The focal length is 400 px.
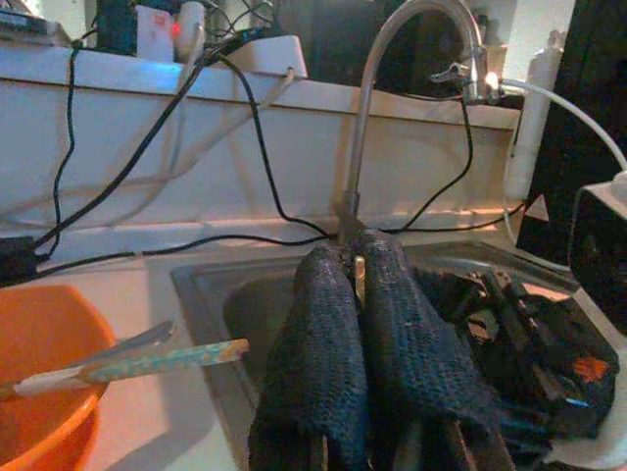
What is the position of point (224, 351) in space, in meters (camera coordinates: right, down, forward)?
(-0.041, 0.052, 0.179)

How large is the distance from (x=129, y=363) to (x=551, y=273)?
624mm

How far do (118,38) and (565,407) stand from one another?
54.9 centimetres

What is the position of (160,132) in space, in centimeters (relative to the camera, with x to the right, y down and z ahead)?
(-18.3, -12.2, 46.2)

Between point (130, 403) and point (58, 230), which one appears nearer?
point (130, 403)

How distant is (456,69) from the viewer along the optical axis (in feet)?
1.371

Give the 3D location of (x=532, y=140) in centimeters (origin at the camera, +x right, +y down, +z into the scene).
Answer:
(35.3, -15.7, 64.5)

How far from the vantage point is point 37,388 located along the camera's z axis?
0.617 ft

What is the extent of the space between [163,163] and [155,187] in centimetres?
3.3

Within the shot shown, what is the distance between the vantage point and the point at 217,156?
0.507 m

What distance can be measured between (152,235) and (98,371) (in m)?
0.345

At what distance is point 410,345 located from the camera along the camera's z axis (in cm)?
6.1

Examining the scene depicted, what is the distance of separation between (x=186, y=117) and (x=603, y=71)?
22.07 inches

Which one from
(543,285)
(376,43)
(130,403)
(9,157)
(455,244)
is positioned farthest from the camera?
(455,244)

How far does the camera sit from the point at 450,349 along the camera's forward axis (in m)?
0.062

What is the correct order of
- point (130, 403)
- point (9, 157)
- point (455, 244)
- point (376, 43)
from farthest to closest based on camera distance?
point (455, 244) → point (376, 43) → point (9, 157) → point (130, 403)

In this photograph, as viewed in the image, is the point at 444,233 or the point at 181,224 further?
the point at 444,233

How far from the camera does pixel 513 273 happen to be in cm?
60.1

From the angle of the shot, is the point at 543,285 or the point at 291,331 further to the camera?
the point at 543,285

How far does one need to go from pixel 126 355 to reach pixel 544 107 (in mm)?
671

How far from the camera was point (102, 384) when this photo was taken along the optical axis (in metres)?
0.186

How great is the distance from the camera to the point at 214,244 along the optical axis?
54.7cm

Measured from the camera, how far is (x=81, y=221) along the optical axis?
0.467m
